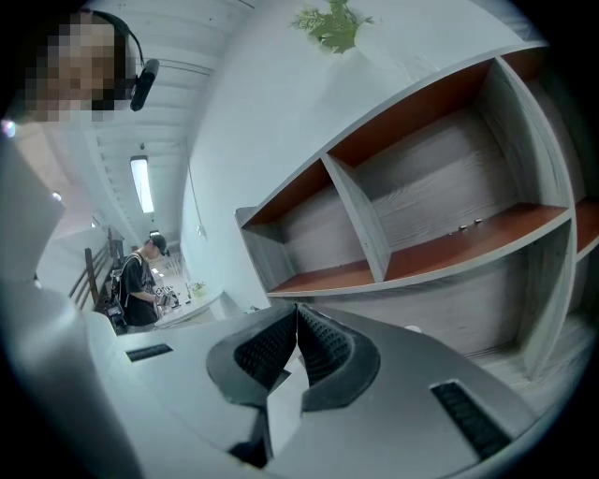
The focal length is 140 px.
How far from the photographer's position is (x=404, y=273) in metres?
0.166

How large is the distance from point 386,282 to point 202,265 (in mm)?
1944

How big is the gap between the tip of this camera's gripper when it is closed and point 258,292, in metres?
0.682

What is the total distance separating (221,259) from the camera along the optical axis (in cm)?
99.0

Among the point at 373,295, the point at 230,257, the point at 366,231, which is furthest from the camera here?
the point at 230,257

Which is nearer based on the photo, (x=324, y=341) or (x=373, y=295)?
(x=324, y=341)

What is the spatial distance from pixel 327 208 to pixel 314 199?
1.81 inches

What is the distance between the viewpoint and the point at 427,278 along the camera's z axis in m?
0.135

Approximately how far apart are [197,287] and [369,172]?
167.4 centimetres

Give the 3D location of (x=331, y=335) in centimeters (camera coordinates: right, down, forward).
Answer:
(1.9, 5.7, 7.2)

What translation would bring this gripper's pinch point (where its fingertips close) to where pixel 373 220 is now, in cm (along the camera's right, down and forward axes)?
(14.5, -8.5, 13.7)

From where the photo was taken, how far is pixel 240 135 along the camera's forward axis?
0.526 m

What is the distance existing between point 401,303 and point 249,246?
16.64 inches

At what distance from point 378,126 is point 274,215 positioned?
1.114 ft

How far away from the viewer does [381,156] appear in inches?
9.58

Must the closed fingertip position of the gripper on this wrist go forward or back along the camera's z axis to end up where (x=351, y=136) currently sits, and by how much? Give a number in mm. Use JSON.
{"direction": "forward", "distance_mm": 56}

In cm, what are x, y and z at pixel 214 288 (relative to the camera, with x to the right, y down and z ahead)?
(-96.0, 58.4, 141.3)

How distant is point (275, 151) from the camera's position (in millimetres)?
418

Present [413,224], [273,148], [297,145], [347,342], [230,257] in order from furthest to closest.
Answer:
[230,257] → [273,148] → [297,145] → [413,224] → [347,342]

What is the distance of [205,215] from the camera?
1.042 m

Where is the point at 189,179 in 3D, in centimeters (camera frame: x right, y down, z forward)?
(-122.0, -64.7, 127.2)

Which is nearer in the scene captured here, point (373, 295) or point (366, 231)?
point (366, 231)

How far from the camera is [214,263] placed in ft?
3.748

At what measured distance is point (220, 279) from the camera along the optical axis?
1.143m

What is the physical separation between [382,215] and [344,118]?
0.243 m

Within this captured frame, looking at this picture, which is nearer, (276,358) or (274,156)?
(276,358)

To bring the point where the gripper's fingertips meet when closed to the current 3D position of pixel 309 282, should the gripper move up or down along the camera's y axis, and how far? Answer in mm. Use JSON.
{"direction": "down", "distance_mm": 56}
